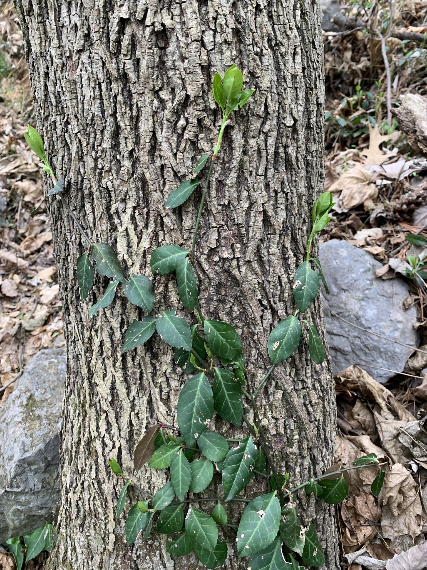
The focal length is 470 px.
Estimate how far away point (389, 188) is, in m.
0.610
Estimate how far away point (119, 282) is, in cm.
30.0
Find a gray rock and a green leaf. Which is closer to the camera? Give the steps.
Gray rock: pixel (364, 312), depth: about 48.1 cm
Green leaf: pixel (195, 408), depth: about 28.6 cm
Depths: 28.6 < 48.1
Closer to the camera: green leaf
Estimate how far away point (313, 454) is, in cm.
33.0
